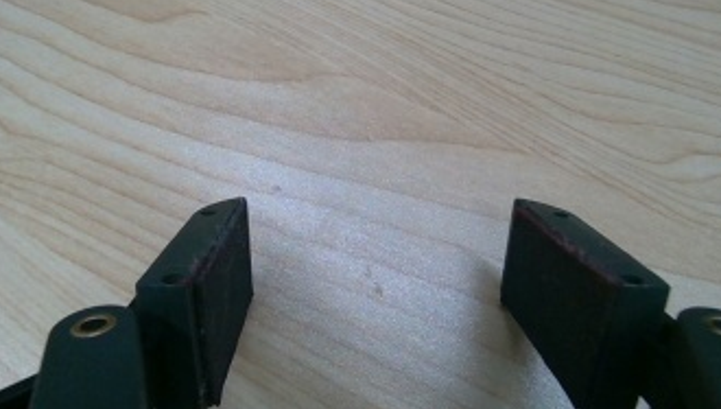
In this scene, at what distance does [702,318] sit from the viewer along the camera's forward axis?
0.219 feet

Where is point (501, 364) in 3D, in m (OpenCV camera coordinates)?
(0.031, 0.035, 0.104)

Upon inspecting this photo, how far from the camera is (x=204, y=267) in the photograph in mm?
68

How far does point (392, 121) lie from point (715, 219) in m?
0.09

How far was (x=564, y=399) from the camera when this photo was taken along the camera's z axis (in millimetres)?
101

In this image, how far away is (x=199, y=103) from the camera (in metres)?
0.14

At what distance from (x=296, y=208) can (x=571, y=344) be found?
0.07 m

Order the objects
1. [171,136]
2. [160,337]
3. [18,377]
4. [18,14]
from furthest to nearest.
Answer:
1. [18,14]
2. [171,136]
3. [18,377]
4. [160,337]

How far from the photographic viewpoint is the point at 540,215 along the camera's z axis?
0.09m

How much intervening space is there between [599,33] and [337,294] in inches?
4.87

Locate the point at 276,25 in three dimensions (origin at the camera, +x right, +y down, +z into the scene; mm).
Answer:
(-28, -59, 156)

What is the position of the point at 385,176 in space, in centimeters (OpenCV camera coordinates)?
(0.7, -0.8, 12.8)

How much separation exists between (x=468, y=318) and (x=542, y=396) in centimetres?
2.2

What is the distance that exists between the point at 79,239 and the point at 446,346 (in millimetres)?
93

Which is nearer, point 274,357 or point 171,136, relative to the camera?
point 274,357

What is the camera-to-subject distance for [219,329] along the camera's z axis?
7.3 centimetres

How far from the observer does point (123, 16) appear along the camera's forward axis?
6.11 inches

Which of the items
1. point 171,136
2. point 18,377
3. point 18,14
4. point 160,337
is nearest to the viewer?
point 160,337

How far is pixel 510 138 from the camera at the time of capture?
13.6 cm

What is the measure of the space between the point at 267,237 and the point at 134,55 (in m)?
0.08

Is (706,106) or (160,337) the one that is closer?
(160,337)

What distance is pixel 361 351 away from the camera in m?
0.10

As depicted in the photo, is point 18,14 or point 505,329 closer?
point 505,329
